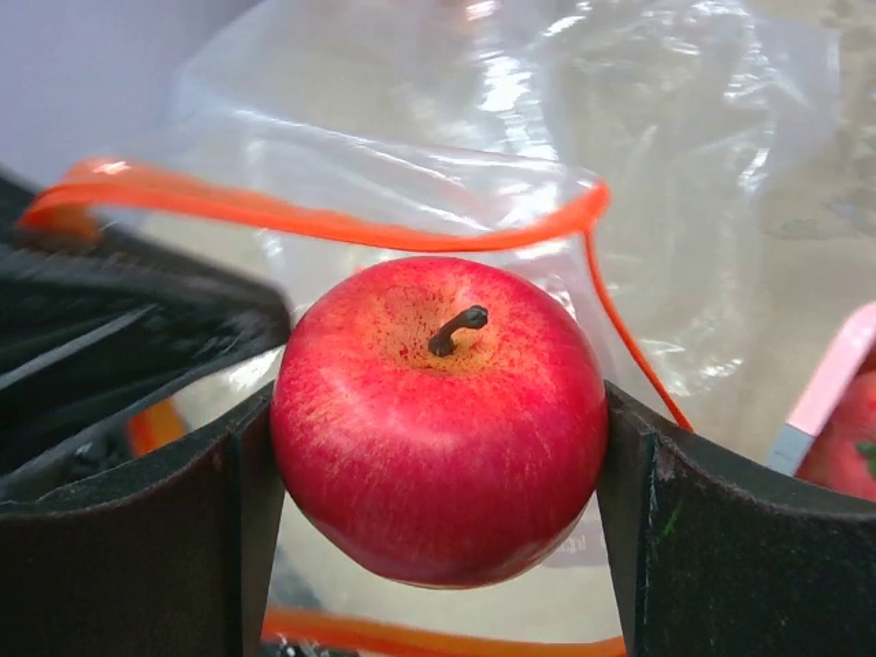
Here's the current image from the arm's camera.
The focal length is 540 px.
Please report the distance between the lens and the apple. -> 10.4 cm.
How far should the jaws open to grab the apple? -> 7.1 cm.
